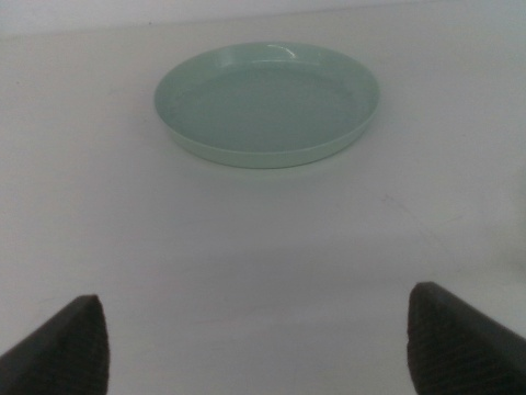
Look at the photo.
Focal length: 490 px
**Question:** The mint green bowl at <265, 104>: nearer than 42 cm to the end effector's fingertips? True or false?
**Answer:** true

